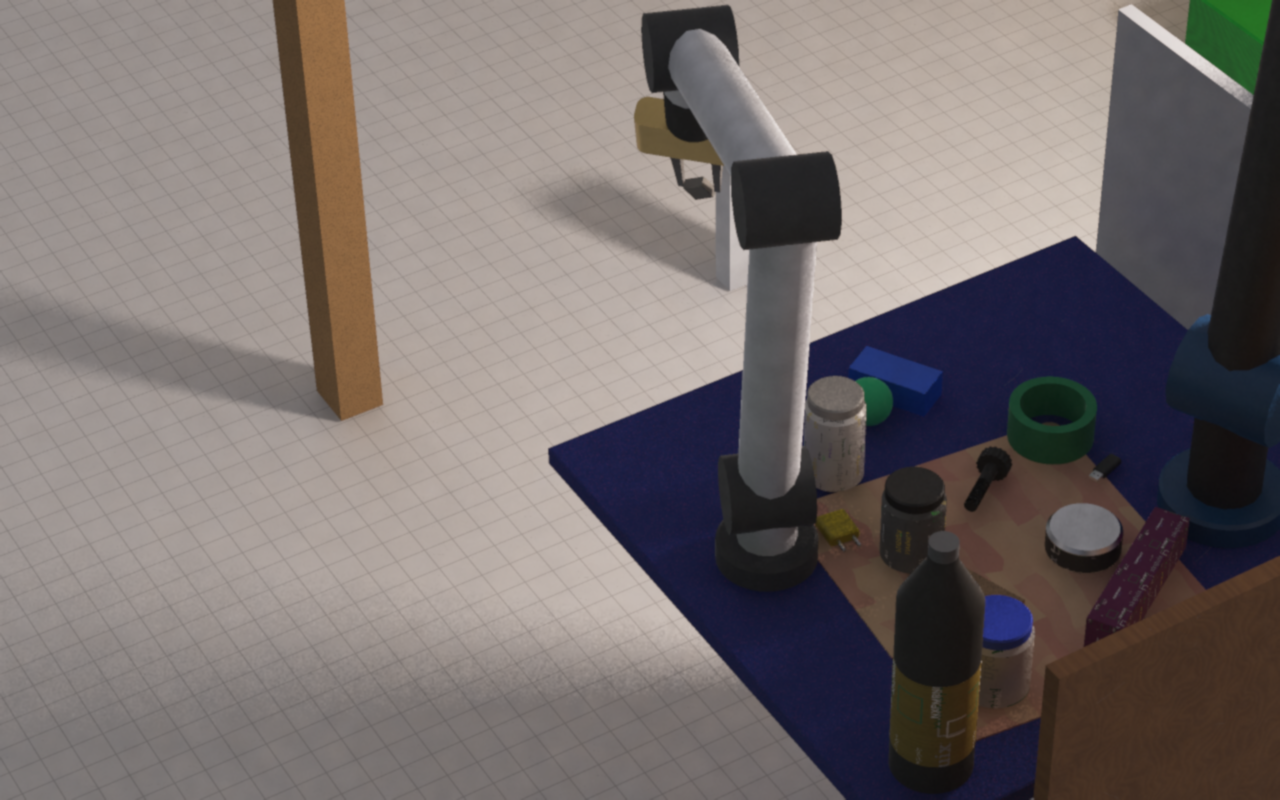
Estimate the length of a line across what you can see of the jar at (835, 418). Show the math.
Physical size ≈ 13.3 cm
Edges: (835, 376), (835, 491)
Size in pixels = 491 - 376 = 115 px
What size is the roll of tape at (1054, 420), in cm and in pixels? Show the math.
Physical size ≈ 9.9 cm
Edges: (1008, 417), (1094, 424)
Size in pixels = sqrt((1094 - 1008)^2 + (424 - 417)^2) = 86 px
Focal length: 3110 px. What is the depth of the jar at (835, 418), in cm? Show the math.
Distance from the camera = focal length * physical size / size in pixels = 3110 * 13.3 / 115 = 359.7 cm
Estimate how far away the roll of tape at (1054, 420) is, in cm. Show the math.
Distance from the camera = focal length * physical size / size in pixels = 3110 * 9.9 / 86 = 358.0 cm
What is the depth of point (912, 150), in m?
5.43
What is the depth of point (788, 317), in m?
3.12
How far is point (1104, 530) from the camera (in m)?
3.42
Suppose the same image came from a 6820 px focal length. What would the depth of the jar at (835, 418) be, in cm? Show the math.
Distance from the camera = focal length * physical size / size in pixels = 6820 * 13.3 / 115 = 788.7 cm
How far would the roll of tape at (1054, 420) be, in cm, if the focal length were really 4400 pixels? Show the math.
Distance from the camera = focal length * physical size / size in pixels = 4400 * 9.9 / 86 = 506.5 cm
